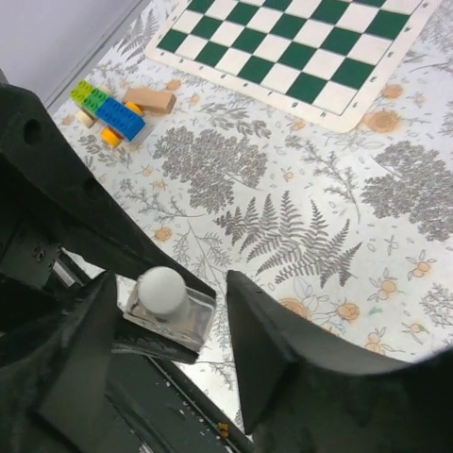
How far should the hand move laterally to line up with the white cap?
left 0.002 m
